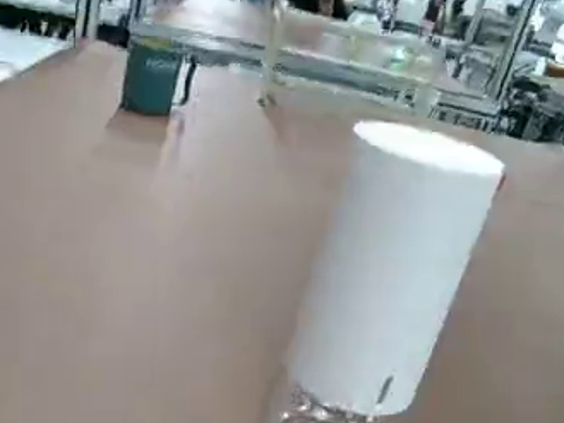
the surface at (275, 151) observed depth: 95.3 centimeters
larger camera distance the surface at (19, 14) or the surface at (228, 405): the surface at (19, 14)
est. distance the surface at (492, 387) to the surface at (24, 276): 34.2 centimeters
